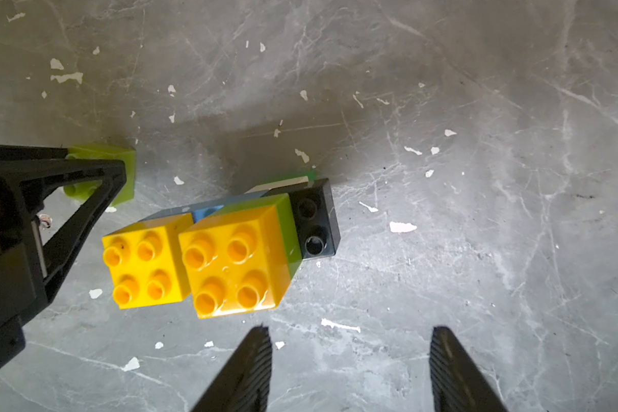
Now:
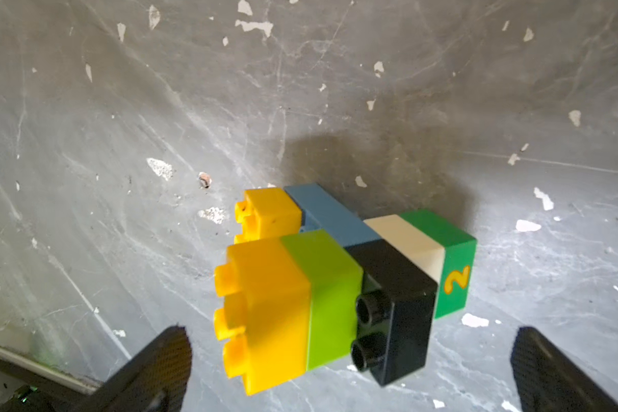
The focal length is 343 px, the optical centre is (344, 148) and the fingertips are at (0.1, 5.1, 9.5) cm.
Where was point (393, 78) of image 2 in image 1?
[183, 95]
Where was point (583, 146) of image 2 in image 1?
[314, 112]
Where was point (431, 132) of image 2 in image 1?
[219, 128]
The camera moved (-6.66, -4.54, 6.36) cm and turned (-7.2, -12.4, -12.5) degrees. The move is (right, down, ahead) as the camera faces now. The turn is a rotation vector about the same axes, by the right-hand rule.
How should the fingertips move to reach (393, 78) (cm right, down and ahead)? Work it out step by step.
Match in image 1: (183, 95)
Lens distortion: small
Corrected for the turn = (183, 95) rotated by (7.2, 12.4, 12.5) degrees = (281, 30)
Disparity in x = 281 - 393 = -112 px
Pixels from centre = 281 - 344 = -63 px
Depth = (focal length × move right - pixels from centre × move ahead) / disparity = (343 × (-6.66) - (-63) × 6.36) / (-112) = (-2284.38 - (-400.68)) / (-112) = -1883.7 / (-112) = 16.8 cm
Right of the camera ≈ 2.4 cm
Down from the camera ≈ -3.2 cm
Offset = (right, down, depth) - fingertips = (2.4, -3.2, 16.8) - (0.1, 5.1, 9.5) = (2.3, -8.3, 7.3) cm
Between the fingers? no
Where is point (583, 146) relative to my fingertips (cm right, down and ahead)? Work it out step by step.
Match in image 1: (314, 112)
Lens distortion: small
Corrected for the turn = (314, 112) rotated by (7.2, 12.4, 12.5) degrees = (402, 70)
Disparity in x = 402 - 583 = -181 px
Pixels from centre = 402 - 344 = 58 px
Depth = (focal length × move right - pixels from centre × move ahead) / disparity = (343 × (-6.66) - 58 × 6.36) / (-181) = (-2284.38 - 368.88) / (-181) = -2653.26 / (-181) = 14.7 cm
Right of the camera = (x - centre x) × depth / focal length = (583 - 344) × 14.7 / 343 = 10.2 cm
Down from the camera = (y - centre y) × depth / focal length = (146 - 148) × 14.7 / 343 = -0.1 cm
Offset = (right, down, depth) - fingertips = (10.2, -0.1, 14.7) - (0.1, 5.1, 9.5) = (10.1, -5.2, 5.2) cm
Between the fingers? no
